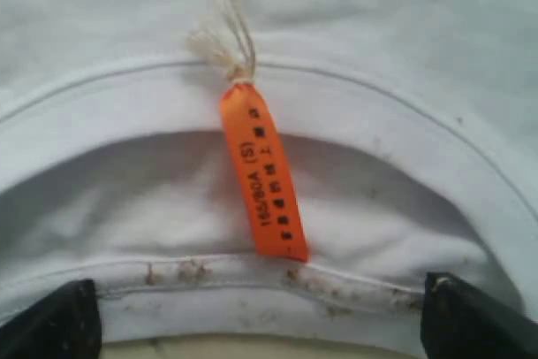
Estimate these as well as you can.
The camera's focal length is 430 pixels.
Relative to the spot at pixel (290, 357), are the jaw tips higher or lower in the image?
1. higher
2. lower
1.
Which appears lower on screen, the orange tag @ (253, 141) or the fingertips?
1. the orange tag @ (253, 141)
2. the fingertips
2.
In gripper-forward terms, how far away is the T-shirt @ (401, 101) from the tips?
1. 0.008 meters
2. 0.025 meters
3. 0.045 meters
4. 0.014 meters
2.
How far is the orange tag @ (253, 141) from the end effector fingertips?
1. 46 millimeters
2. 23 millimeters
1.
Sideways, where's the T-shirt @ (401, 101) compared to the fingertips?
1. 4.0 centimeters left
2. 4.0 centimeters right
2.
